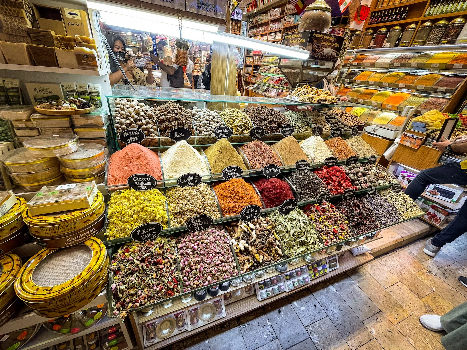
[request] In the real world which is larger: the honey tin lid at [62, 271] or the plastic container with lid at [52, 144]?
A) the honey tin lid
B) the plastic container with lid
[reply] A
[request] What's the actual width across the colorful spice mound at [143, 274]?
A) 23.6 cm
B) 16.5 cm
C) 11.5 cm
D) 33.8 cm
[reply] A
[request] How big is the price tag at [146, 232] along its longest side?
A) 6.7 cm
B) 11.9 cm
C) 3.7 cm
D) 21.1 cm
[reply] B
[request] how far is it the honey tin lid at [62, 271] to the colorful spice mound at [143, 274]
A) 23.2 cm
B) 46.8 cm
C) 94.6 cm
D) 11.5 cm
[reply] A
